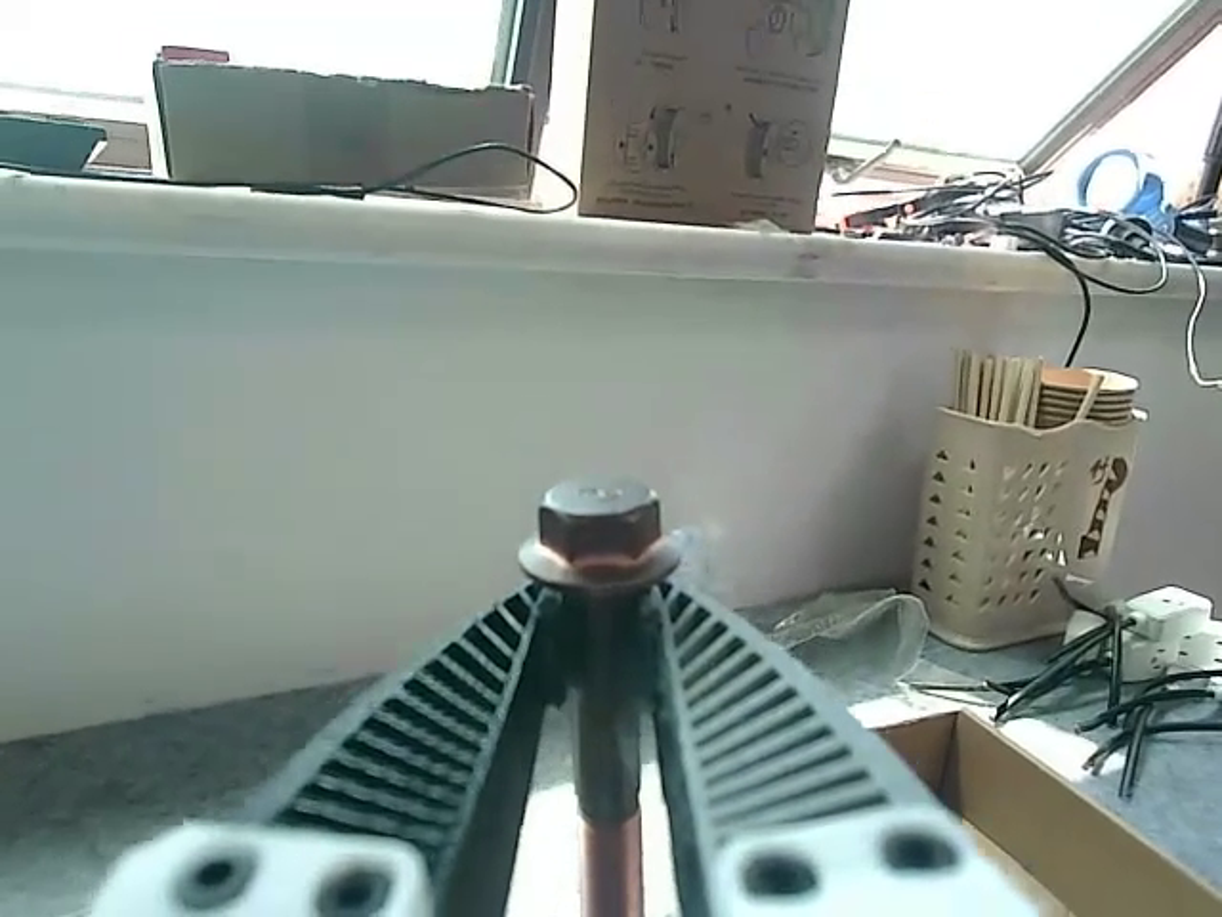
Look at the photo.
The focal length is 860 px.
<question>Edge to edge, how wide is the basket?</question>
<answer>14.6 cm.</answer>
<question>What's the camera's distance to the basket?</question>
<answer>57.8 cm.</answer>
